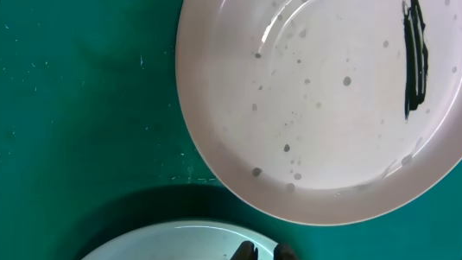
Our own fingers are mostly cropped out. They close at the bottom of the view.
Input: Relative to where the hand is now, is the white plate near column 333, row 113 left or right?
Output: It's right for the white plate near column 333, row 113.
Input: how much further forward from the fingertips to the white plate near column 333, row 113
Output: I'd say 94 millimeters.
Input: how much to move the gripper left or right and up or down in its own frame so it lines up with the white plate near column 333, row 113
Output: The gripper should go 42 millimeters right and 21 millimeters up.
